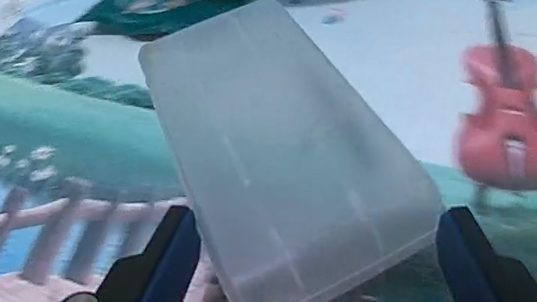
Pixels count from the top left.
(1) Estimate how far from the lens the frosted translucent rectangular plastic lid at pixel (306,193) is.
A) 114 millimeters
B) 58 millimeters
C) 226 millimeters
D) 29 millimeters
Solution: A)
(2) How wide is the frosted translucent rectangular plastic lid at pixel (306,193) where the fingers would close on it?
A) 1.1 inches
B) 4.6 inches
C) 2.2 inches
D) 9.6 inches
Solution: C)
